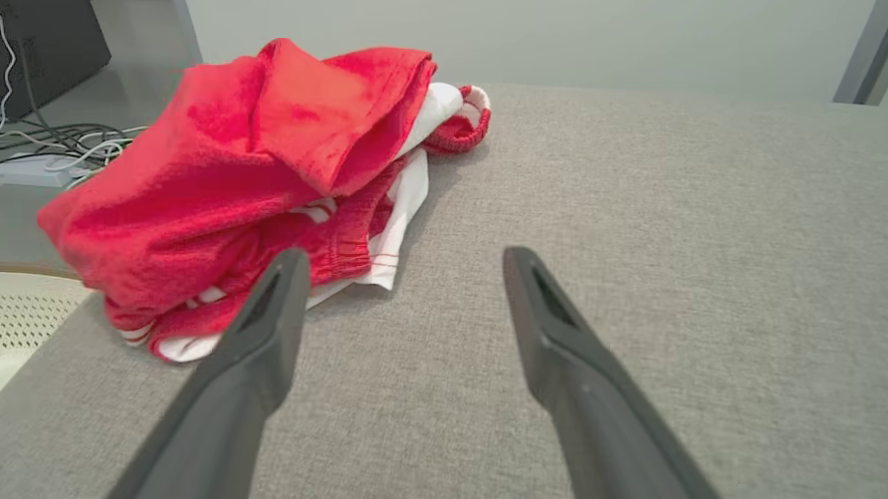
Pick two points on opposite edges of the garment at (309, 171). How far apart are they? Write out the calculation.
Real size ≈ 24.6 cm
Edges: (65, 261), (489, 106)
Size in the image = sqrt((489 - 65)^2 + (261 - 106)^2) = 451 px
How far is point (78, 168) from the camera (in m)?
1.107
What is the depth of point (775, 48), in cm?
60.3
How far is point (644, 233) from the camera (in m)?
0.255
